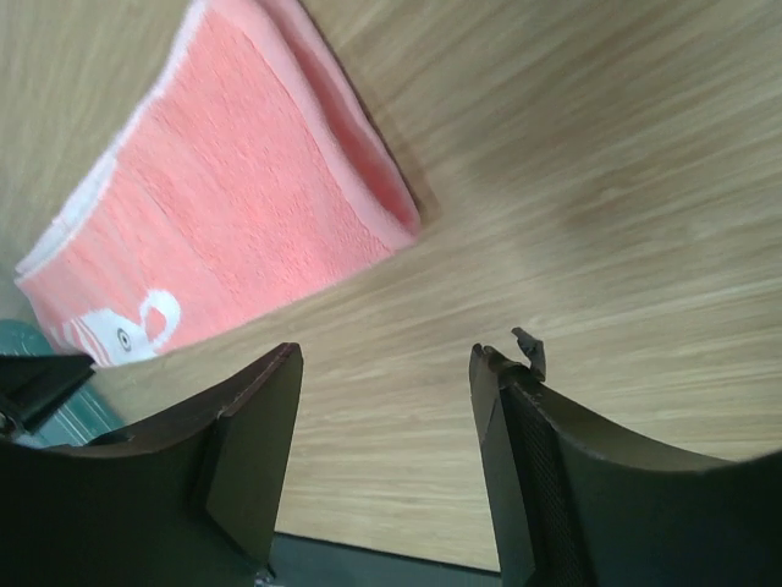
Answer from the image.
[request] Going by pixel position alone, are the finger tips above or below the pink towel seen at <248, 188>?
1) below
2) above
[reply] 1) below
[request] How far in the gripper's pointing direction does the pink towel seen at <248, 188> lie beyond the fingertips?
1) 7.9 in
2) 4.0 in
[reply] 2) 4.0 in
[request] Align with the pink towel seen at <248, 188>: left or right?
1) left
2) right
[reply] 1) left
